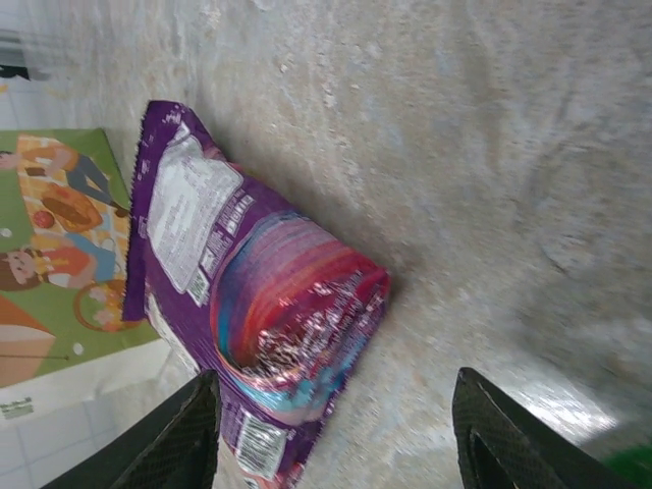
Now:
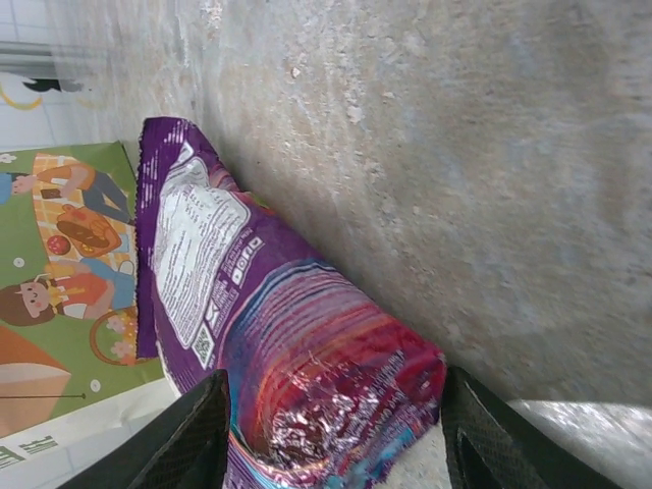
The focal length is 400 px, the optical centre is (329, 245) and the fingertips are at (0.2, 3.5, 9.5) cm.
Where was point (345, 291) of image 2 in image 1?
[319, 232]
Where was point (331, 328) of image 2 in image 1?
[308, 258]
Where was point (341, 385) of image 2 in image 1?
[314, 301]
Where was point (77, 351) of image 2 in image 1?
[62, 317]
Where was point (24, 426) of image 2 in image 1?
[8, 383]
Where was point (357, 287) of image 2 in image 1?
[326, 231]
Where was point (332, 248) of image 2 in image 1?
[307, 207]
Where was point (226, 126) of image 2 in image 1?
[218, 112]
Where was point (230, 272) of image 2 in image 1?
[225, 224]
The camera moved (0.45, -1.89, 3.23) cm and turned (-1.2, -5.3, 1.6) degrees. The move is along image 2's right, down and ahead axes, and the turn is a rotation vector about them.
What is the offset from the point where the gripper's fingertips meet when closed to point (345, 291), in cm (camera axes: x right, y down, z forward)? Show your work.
Match in image 1: (319, 232)
Lens distortion: small
With the camera's turn undone = (319, 232) rotated by (1.2, 5.3, -1.6) degrees = (356, 223)
Disparity in y = 223 - 291 = -68 px
Pixels from centre = 223 - 245 = -22 px
Depth = (focal length * move down - pixels from centre * move ahead) / disparity = (400 * (-1.89) - (-22) * 3.23) / (-68) = (-756 - (-71.06)) / (-68) = -684.94 / (-68) = 10.1 cm
Right of the camera = (x - centre x) * depth / focal length = (345 - 329) * 10.1 / 400 = 0.4 cm
Down from the camera = (y - centre y) * depth / focal length = (291 - 245) * 10.1 / 400 = 1.2 cm
Offset = (right, down, depth) - fingertips = (0.4, 1.2, 10.1) - (0.2, 3.5, 9.5) = (0.2, -2.3, 0.6) cm
Is that point where the fingertips would close? no
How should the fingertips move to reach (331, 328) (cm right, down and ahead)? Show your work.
Match in image 1: (308, 258)
Lens distortion: small
With the camera's turn undone = (308, 258) rotated by (1.2, 5.3, -1.6) degrees = (345, 250)
Disparity in y = 250 - 328 = -78 px
Pixels from centre = 250 - 245 = 5 px
Depth = (focal length * move down - pixels from centre * move ahead) / disparity = (400 * (-1.89) - 5 * 3.23) / (-78) = (-756 - 16.15) / (-78) = -772.15 / (-78) = 9.9 cm
Right of the camera = (x - centre x) * depth / focal length = (331 - 329) * 9.9 / 400 = 0.0 cm
Down from the camera = (y - centre y) * depth / focal length = (328 - 245) * 9.9 / 400 = 2.1 cm
Offset = (right, down, depth) - fingertips = (0.0, 2.1, 9.9) - (0.2, 3.5, 9.5) = (-0.2, -1.4, 0.4) cm
Is that point where the fingertips would close? maybe
